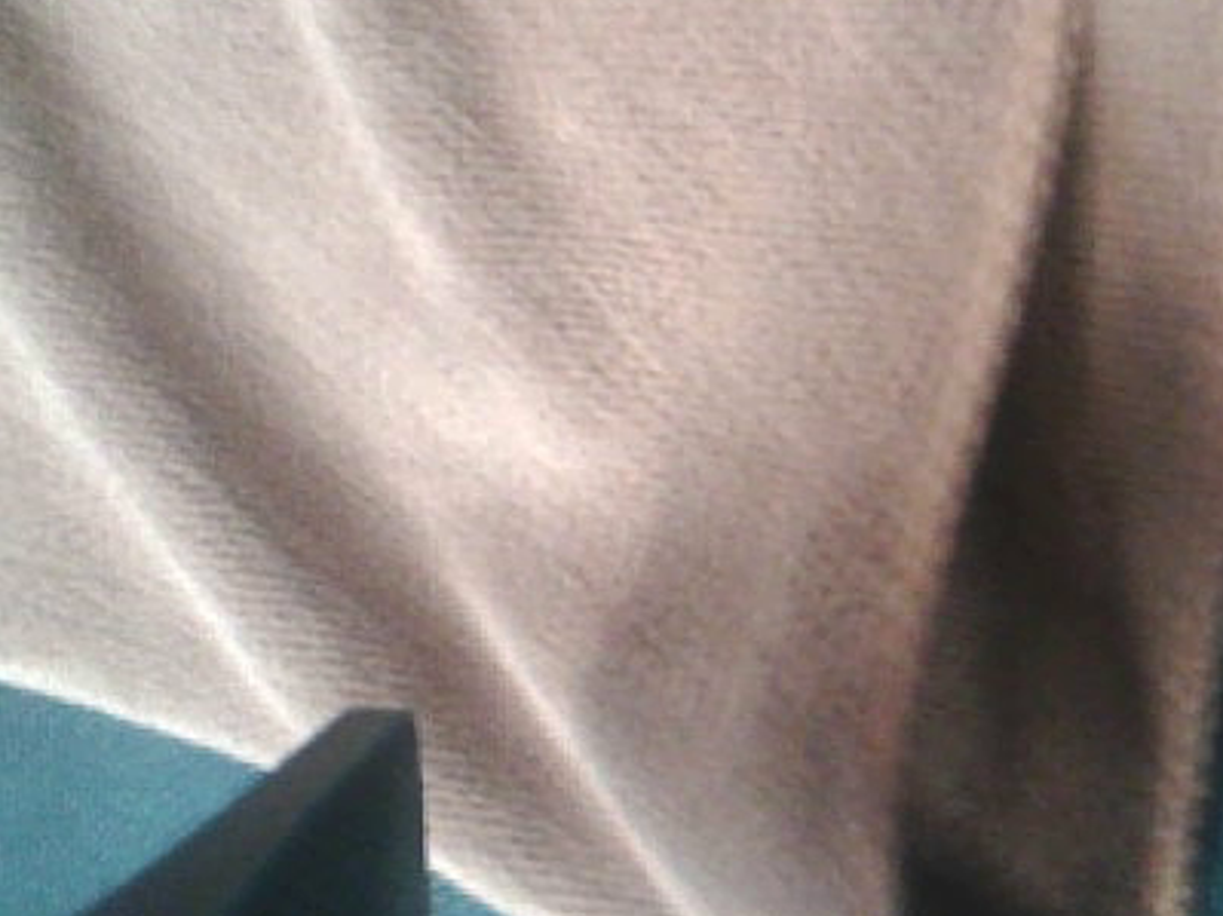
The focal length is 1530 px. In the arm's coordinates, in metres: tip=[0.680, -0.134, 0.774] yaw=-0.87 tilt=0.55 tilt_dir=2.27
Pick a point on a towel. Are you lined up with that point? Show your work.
Towel: at (556, 252)
Where the gripper would land: (923, 722)
Gap right in the image ≈ -0.042 m
Gap up in the image ≈ 0.034 m
Image right, in the arm's axes = (cos(yaw), sin(yaw)) = (cos(-0.87), sin(-0.87)) = (0.645, -0.764)
Image up, in the arm's axes = (-sin(yaw), cos(yaw)) = (0.764, 0.645)
Move = gap right × image right + gap up × image up = -0.042 × (0.645, -0.764) + 0.034 × (0.764, 0.645) = (-0.001, 0.054) m
Goal = tip + move = (0.680, -0.134) + (-0.001, 0.054) = (0.679, -0.080) m
Distance to move = √((-0.001)² + 0.054²) = 0.054 m
Lined up (within 0.02 m)? 0.054 ≥ 0.02, so no
